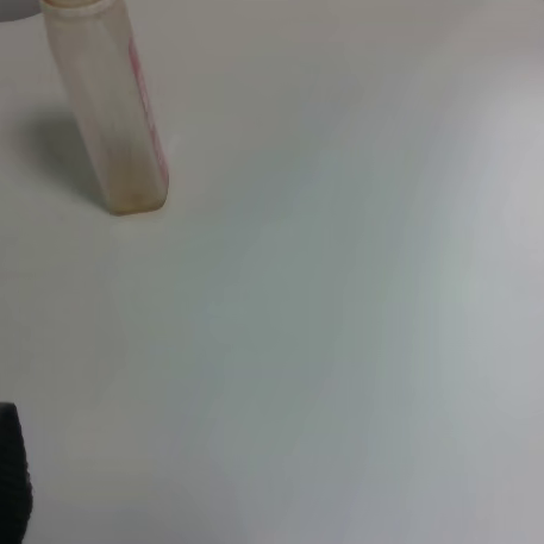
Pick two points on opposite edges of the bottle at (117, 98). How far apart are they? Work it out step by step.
Real span ~ 4.2 cm
Endpoints: (73, 110), (146, 91)
Span in the image = sqrt((146 - 73)**2 + (110 - 91)**2) = 75 px
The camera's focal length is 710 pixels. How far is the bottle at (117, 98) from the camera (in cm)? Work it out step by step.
Distance = focal length * real span / span in the image = 710 * 4.2 / 75 = 39.8 cm
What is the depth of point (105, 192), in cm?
44.8
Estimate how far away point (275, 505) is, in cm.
34.3
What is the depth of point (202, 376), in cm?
38.8
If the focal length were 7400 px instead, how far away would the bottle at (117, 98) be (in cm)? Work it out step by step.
Distance = focal length * real span / span in the image = 7400 * 4.2 / 75 = 414.4 cm
